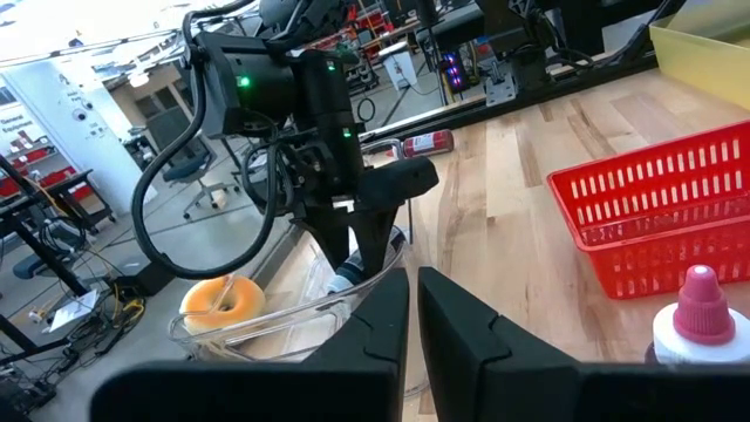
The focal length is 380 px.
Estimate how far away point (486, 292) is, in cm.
31.2
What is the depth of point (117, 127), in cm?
419.1
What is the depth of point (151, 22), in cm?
419.9
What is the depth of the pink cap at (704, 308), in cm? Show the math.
Physical size ≈ 2.8 cm
Opposite edges: (704, 265), (704, 344)
Size in pixels = 344 - 265 = 79 px
Depth = focal length × physical size / size in pixels = 380 × 2.8 / 79 = 13.5 cm
